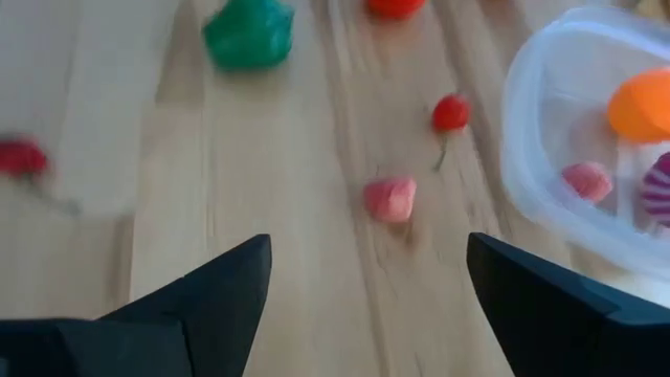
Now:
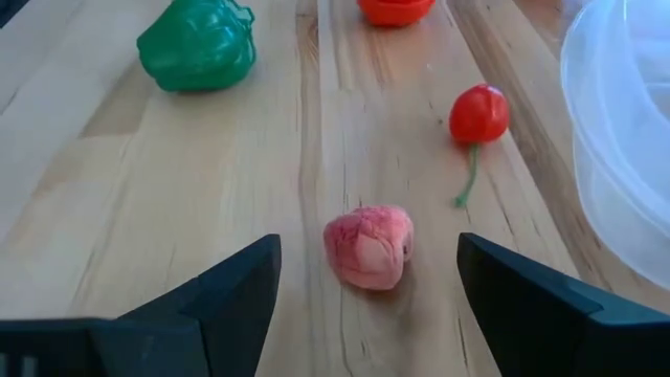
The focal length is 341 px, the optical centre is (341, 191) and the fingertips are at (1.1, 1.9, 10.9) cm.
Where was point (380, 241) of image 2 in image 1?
[402, 197]
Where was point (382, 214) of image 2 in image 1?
[403, 183]
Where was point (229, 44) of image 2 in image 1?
[277, 37]
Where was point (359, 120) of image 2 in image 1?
[371, 104]
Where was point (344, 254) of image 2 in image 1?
[380, 203]
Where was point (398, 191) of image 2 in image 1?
[400, 159]
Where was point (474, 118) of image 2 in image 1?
[449, 118]
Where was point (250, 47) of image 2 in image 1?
[289, 36]
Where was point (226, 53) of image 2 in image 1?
[274, 45]
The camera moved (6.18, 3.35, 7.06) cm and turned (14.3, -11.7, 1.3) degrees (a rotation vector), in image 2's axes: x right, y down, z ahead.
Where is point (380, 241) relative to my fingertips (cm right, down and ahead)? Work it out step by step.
Same point in image 1: (402, 197)
Lens distortion: small
Corrected for the turn = (402, 197) rotated by (-14.3, 11.7, -1.3) degrees = (483, 285)
Disparity in x = 483 - 380 = 103 px
Pixels from centre = 483 - 341 = 142 px
Depth = (focal length * move right - pixels from centre * move ahead) / disparity = (341 * 6.18 - 142 * 7.06) / 103 = (2107.38 - 1002.52) / 103 = 1104.86 / 103 = 10.7 cm
Right of the camera = (x - centre x) * depth / focal length = (380 - 341) * 10.7 / 341 = 1.2 cm
Down from the camera = (y - centre y) * depth / focal length = (241 - 191) * 10.7 / 341 = 1.6 cm
From the fingertips = (right, down, depth) - fingertips = (1.2, 1.6, 10.7) - (1.1, 1.9, 10.9) = (0.1, -0.3, -0.2) cm
Would closing now pinch that exact spot? yes
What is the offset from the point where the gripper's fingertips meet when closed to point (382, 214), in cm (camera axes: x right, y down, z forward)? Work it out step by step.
Same point in image 1: (403, 183)
Lens distortion: small
Corrected for the turn = (403, 183) rotated by (-14.3, 11.7, -1.3) degrees = (483, 270)
Disparity in x = 483 - 382 = 101 px
Pixels from centre = 483 - 341 = 142 px
Depth = (focal length * move right - pixels from centre * move ahead) / disparity = (341 * 6.18 - 142 * 7.06) / 101 = (2107.38 - 1002.52) / 101 = 1104.86 / 101 = 10.9 cm
Right of the camera = (x - centre x) * depth / focal length = (382 - 341) * 10.9 / 341 = 1.3 cm
Down from the camera = (y - centre y) * depth / focal length = (214 - 191) * 10.9 / 341 = 0.7 cm
From the fingertips = (right, down, depth) - fingertips = (1.3, 0.7, 10.9) - (1.1, 1.9, 10.9) = (0.2, -1.2, 0.0) cm
Would closing now pinch that exact spot? maybe
